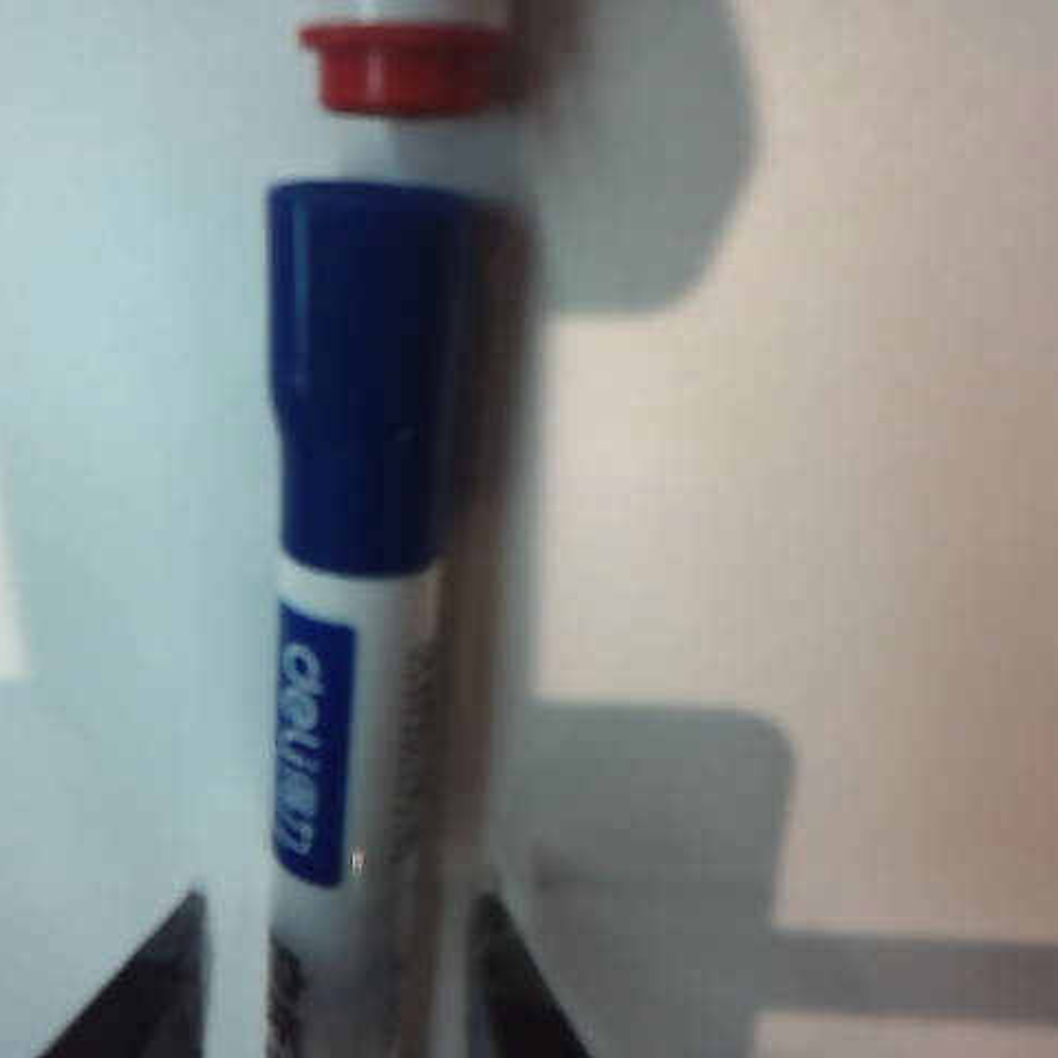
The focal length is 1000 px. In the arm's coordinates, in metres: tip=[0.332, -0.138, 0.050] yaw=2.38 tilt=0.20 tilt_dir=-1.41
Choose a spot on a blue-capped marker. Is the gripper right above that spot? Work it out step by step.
Blue-capped marker: at (366, 254)
Going straight down, the gripper lands at: (351, 899)
Error right in the picture ≈ 0.002 m
Error up in the picture ≈ 0.063 m
Picture right, in the arm's axes = (cos(yaw), sin(yaw)) = (cos(2.38), sin(2.38)) = (-0.724, 0.690)
Picture up, in the arm's axes = (-sin(yaw), cos(yaw)) = (-0.690, -0.724)
Move = error right * picture right + error up * picture up = 0.002 * (-0.724, 0.690) + 0.063 * (-0.690, -0.724) = (-0.045, -0.044) m
Goal = tip + move = (0.332, -0.138) + (-0.045, -0.044) = (0.287, -0.182) m
Distance to move = sqrt((-0.045)^2 + (-0.044)^2) = 0.063 m
Lined up (within 0.02 m)? 0.063 >= 0.02, so no
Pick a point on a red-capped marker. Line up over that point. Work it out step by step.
Red-capped marker: at (397, 56)
Going straight down, the gripper lands at: (351, 899)
Error right in the picture ≈ 0.004 m
Error up in the picture ≈ 0.076 m
Picture right, in the arm's axes = (cos(yaw), sin(yaw)) = (cos(2.38), sin(2.38)) = (-0.724, 0.690)
Picture up, in the arm's axes = (-sin(yaw), cos(yaw)) = (-0.690, -0.724)
Move = error right * picture right + error up * picture up = 0.004 * (-0.724, 0.690) + 0.076 * (-0.690, -0.724) = (-0.055, -0.052) m
Goal = tip + move = (0.332, -0.138) + (-0.055, -0.052) = (0.277, -0.190) m
Distance to move = sqrt((-0.055)^2 + (-0.052)^2) = 0.076 m
Already lined up (within 0.02 m)? 0.076 >= 0.02, so no
